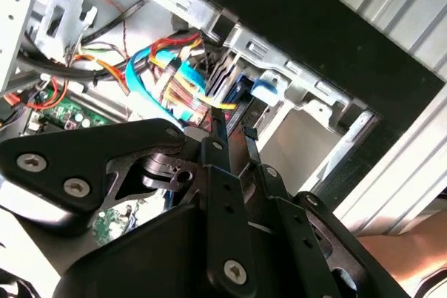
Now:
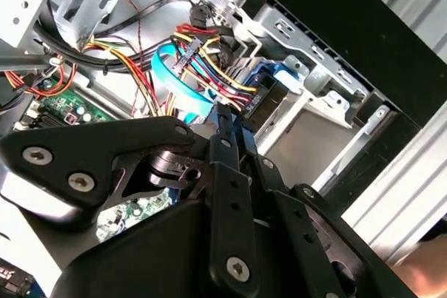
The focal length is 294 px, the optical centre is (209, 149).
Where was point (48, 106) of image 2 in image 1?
[47, 115]
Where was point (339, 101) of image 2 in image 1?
[321, 110]
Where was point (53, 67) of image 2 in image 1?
[46, 81]
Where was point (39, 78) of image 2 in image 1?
[34, 91]
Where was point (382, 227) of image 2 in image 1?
[386, 200]
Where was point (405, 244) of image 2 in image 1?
[409, 214]
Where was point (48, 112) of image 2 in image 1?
[48, 122]
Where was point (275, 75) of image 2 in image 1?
[253, 92]
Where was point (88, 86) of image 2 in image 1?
[83, 91]
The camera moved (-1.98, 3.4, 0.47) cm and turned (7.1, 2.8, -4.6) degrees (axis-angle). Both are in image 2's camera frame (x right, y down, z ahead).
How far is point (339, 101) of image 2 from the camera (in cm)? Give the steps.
In image 1: (321, 110)
Lens distortion: small
Corrected for the turn = (321, 110) rotated by (-7.1, -2.8, 4.6) degrees = (305, 155)
Parallax in y = 155 - 101 = 54 px
Pixels from centre = 155 - 149 = 6 px
Depth = (focal length * move down - pixels from centre * move ahead) / parallax = (294 * 3.4 - 6 * 0.47) / 54 = (999.6 - 2.82) / 54 = 996.78 / 54 = 18.5 cm
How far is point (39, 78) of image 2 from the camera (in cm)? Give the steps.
In image 1: (34, 91)
Lens distortion: small
Corrected for the turn = (34, 91) rotated by (-7.1, -2.8, 4.6) degrees = (22, 112)
Parallax in y = 112 - 78 = 34 px
Pixels from centre = 112 - 149 = -37 px
Depth = (focal length * move down - pixels from centre * move ahead) / parallax = (294 * 3.4 - (-37) * 0.47) / 34 = (999.6 - (-17.39)) / 34 = 1016.99 / 34 = 29.9 cm
